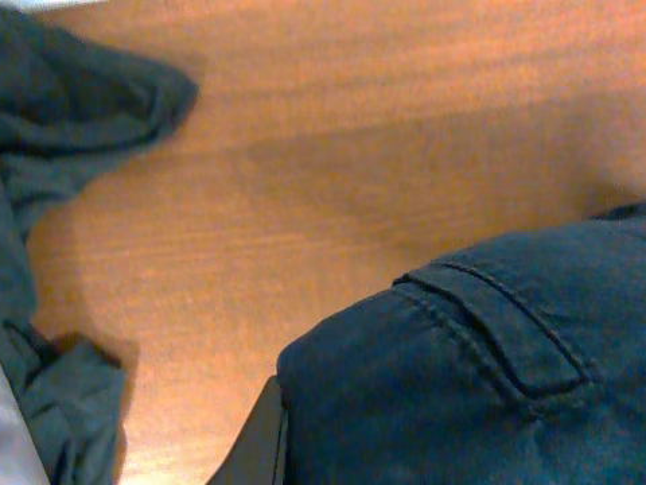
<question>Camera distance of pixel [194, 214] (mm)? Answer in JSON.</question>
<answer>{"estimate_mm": 369}</answer>
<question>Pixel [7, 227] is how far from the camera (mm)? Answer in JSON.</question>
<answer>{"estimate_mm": 316}</answer>
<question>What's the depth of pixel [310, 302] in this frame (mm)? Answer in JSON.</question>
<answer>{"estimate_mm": 368}</answer>
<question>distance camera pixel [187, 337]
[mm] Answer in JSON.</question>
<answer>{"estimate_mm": 364}</answer>
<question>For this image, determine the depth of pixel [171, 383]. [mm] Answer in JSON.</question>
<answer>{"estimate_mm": 361}</answer>
